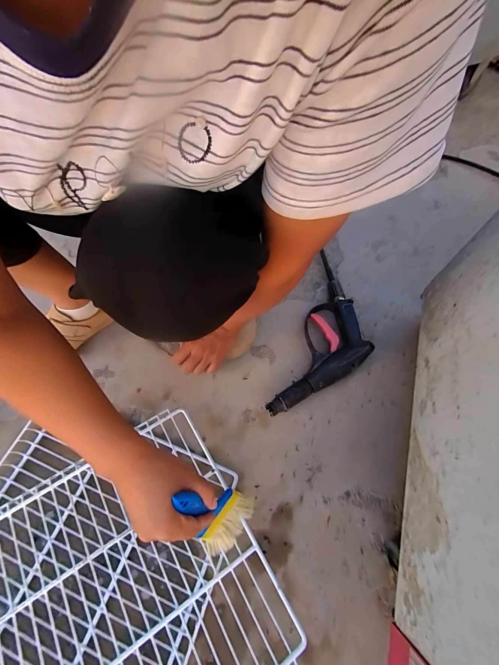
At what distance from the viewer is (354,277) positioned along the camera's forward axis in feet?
2.08

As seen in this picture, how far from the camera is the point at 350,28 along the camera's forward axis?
11.4cm

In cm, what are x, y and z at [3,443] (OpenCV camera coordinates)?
(-42.8, 19.4, 47.2)

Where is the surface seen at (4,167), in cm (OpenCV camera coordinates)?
(-14.5, -9.8, 16.0)

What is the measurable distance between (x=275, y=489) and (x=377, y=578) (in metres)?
0.18

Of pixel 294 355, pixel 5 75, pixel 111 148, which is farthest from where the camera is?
pixel 294 355

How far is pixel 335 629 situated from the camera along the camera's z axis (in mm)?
370

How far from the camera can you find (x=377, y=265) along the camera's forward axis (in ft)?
2.13

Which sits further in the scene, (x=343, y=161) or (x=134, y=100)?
(x=343, y=161)

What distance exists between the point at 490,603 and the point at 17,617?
21.00 inches

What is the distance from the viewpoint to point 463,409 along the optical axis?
12.37 inches

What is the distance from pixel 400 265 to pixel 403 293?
8.8 cm

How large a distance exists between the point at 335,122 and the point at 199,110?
0.256 feet

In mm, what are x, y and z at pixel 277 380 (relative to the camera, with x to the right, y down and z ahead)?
(55, 94, 529)

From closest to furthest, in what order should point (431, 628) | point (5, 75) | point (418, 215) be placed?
point (5, 75), point (431, 628), point (418, 215)

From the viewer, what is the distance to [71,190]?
195 millimetres

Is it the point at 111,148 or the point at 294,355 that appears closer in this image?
the point at 111,148

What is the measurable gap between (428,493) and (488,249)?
32.1 cm

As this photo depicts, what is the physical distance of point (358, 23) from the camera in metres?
0.11

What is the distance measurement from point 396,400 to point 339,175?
45.1 centimetres

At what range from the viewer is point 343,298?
0.58 meters

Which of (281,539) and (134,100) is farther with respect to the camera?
(281,539)

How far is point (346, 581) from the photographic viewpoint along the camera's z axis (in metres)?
0.39
